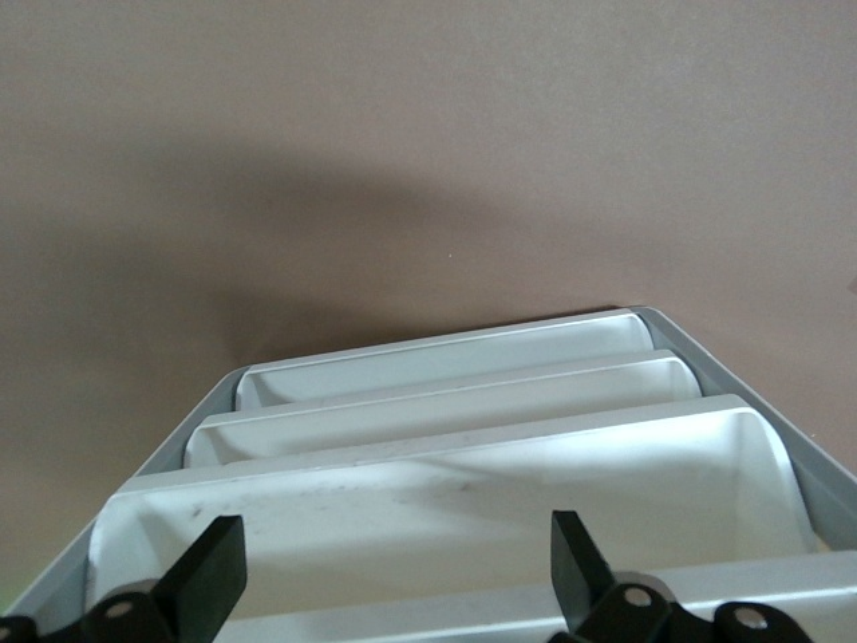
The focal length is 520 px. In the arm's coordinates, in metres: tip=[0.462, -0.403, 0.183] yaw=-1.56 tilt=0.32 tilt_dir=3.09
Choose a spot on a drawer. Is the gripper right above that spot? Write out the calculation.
Drawer: at (442, 503)
Where the gripper would land: (407, 444)
Error right in the image ~ 0.014 m
Error up in the image ~ -0.024 m
Image right, in the arm's axes = (cos(yaw), sin(yaw)) = (cos(-1.56), sin(-1.56)) = (0.011, -1.000)
Image up, in the arm's axes = (-sin(yaw), cos(yaw)) = (1.000, 0.011)
Move = error right * image right + error up * image up = 0.014 * (0.011, -1.000) + (-0.024) * (1.000, 0.011) = (-0.024, -0.014) m
New position = tip + move = (0.462, -0.403) + (-0.024, -0.014) = (0.438, -0.417) m
Distance to move = sqrt((-0.024)**2 + (-0.014)**2) = 0.028 m
Lined up (within 0.02 m)? 0.028 >= 0.02, so no
